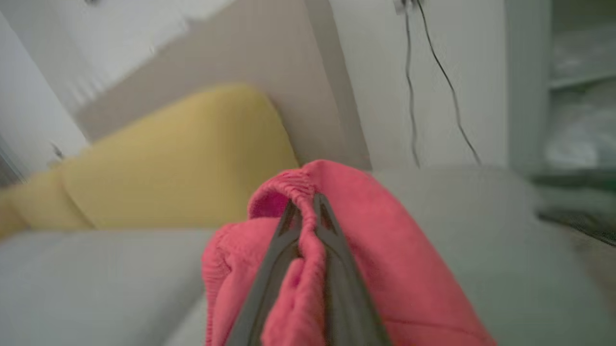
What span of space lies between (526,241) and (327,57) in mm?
655

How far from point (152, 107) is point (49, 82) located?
2.838 ft

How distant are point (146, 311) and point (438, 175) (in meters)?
0.650

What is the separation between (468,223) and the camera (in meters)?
0.345

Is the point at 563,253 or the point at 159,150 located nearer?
the point at 563,253

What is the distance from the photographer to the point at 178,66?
0.872 metres

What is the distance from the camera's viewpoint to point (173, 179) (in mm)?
716

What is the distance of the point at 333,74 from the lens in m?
0.731

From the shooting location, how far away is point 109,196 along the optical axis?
0.973 meters

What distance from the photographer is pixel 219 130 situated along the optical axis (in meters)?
0.591

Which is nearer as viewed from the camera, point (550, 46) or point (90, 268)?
point (550, 46)

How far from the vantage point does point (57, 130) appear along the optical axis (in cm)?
153.6

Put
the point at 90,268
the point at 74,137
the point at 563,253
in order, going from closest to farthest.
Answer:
the point at 563,253, the point at 90,268, the point at 74,137

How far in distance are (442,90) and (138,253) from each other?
1.134m

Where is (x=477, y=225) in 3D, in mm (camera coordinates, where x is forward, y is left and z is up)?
(337, -248, -61)

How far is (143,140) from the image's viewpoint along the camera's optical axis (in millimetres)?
741

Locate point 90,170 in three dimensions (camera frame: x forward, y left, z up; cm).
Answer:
(96.3, 92.2, 5.6)

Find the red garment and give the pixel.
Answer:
(385, 250)
